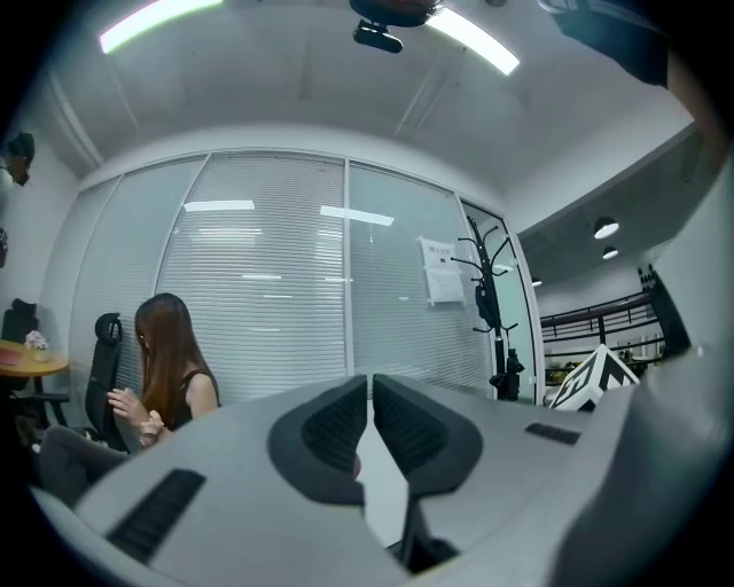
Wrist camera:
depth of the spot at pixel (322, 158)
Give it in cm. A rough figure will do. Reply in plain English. The camera's distance to the spot at pixel (322, 158) comes out to 106cm.
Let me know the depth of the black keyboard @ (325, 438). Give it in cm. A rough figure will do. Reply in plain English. This image doesn't seem to have a black keyboard in it.
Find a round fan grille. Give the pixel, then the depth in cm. I can't see the round fan grille here.
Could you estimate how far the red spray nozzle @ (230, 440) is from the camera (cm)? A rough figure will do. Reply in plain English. I can't see the red spray nozzle here.
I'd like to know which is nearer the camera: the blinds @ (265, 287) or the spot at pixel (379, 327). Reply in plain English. Out of the blinds @ (265, 287) and the spot at pixel (379, 327), closest to the camera is the blinds @ (265, 287).
